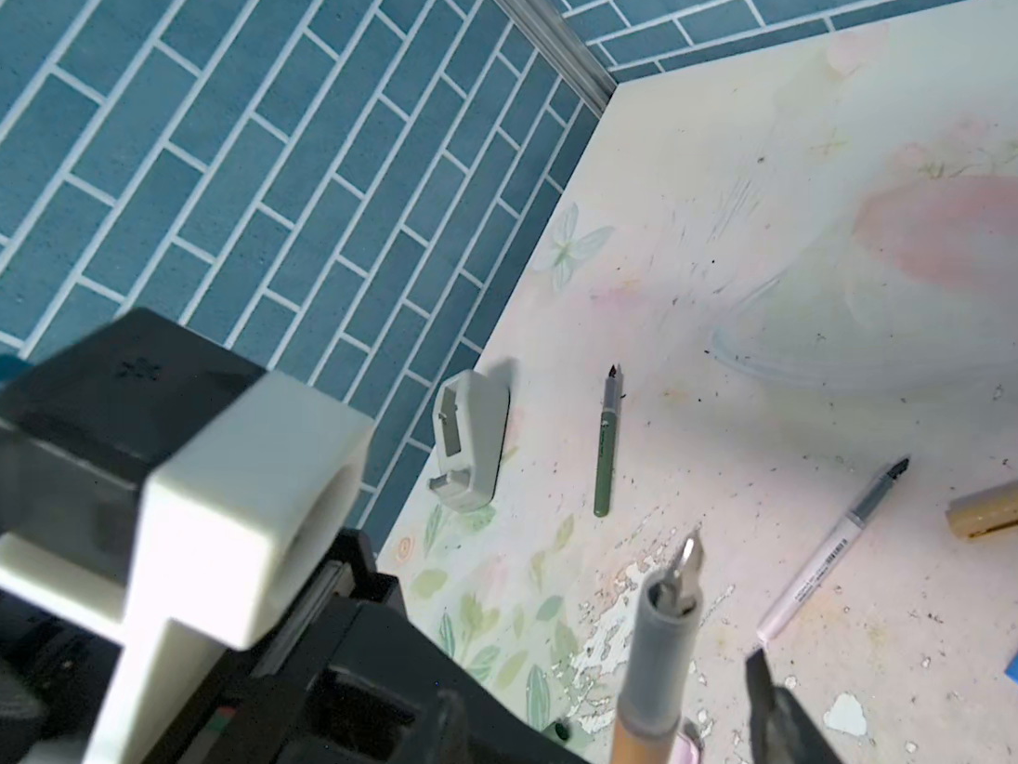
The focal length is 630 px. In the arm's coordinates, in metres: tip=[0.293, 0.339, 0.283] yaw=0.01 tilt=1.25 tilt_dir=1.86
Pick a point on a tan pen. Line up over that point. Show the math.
Tan pen: at (669, 609)
Where the gripper would land: (661, 739)
Gap right in the picture ≈ 0.014 m
Gap up in the picture ≈ 0.014 m
Picture right, in the arm's axes = (cos(yaw), sin(yaw)) = (cos(0.01), sin(0.01)) = (1.000, 0.010)
Picture up, in the arm's axes = (-sin(yaw), cos(yaw)) = (-0.010, 1.000)
Move = gap right × picture right + gap up × picture up = 0.014 × (1.000, 0.010) + 0.014 × (-0.010, 1.000) = (0.014, 0.014) m
Goal = tip + move = (0.293, 0.339) + (0.014, 0.014) = (0.307, 0.353) m
Length of the move = √(0.014² + 0.014²) = 0.01980 m
Already lined up (within 0.02 m)? 0.01980 < 0.02, so yes
